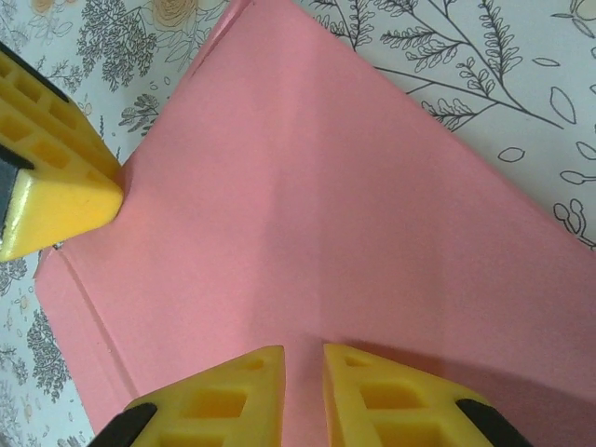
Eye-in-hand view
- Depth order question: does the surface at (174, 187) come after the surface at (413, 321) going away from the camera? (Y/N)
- Y.
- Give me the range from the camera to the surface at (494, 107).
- I'd estimate 105 mm.
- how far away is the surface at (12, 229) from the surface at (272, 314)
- Somewhere around 78 mm.
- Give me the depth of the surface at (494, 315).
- Around 84 mm.
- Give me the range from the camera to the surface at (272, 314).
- I'd estimate 108 mm.
